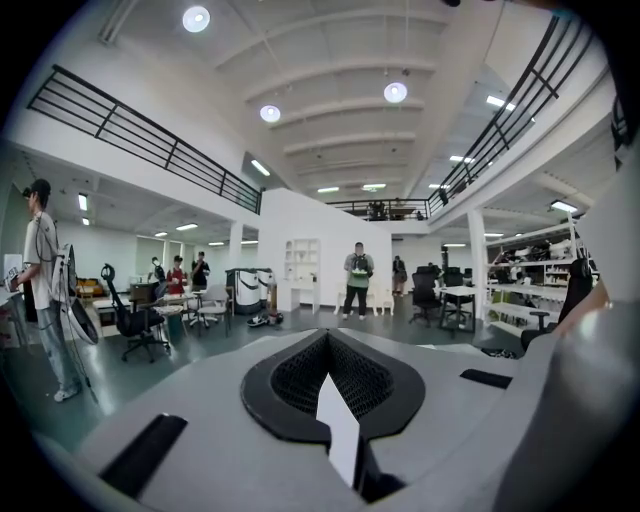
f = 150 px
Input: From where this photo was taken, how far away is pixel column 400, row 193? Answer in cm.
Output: 758.8 cm
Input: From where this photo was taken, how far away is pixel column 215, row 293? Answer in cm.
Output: 220.1 cm
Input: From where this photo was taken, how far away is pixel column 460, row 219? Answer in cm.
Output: 308.5 cm
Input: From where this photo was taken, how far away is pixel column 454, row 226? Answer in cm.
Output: 394.3 cm
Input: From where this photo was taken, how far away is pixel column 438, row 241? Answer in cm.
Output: 524.8 cm
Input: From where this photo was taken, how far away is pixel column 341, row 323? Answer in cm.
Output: 279.6 cm
